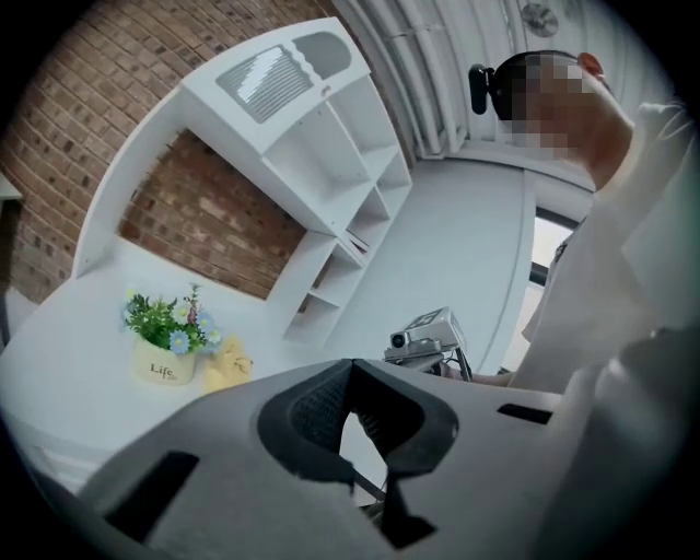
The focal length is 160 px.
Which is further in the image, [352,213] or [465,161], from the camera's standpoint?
[465,161]

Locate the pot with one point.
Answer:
(165, 362)

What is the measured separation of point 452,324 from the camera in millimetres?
170

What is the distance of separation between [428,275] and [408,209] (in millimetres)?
619

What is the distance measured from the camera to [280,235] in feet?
2.633

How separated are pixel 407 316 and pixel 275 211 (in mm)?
950

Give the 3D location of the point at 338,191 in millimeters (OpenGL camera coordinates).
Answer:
(-64, 444, -789)

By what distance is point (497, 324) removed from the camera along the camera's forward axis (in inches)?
28.70

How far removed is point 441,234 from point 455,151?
2.680 feet

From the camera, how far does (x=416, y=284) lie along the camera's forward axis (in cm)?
103.1

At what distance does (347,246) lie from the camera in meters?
0.743

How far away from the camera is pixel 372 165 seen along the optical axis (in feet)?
2.508

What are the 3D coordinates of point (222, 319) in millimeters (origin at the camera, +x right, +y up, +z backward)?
(-485, -158, -522)

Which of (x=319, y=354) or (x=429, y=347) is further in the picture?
(x=319, y=354)

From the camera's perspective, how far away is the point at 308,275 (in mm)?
682

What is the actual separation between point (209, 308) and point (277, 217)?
20.33 inches

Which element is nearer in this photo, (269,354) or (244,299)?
(269,354)

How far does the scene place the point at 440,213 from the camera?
114.1 cm
